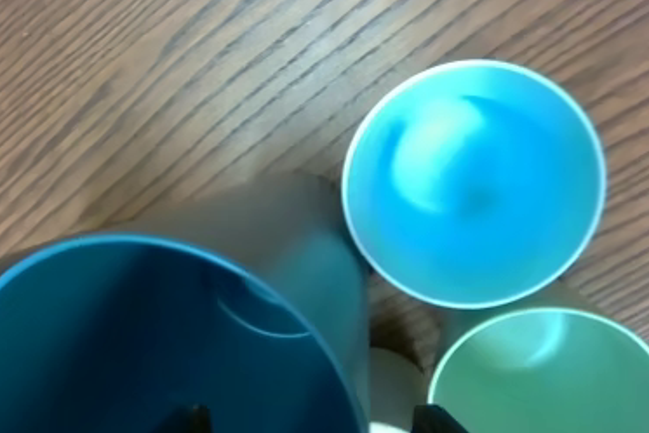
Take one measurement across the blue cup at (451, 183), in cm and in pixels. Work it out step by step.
Physical size: about 7.6 cm
Opposite edges: (343, 183), (604, 183)
Apparent size = 604 - 343 = 261 px
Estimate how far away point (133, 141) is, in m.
0.274
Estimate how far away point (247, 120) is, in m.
0.262
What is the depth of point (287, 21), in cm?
24.8
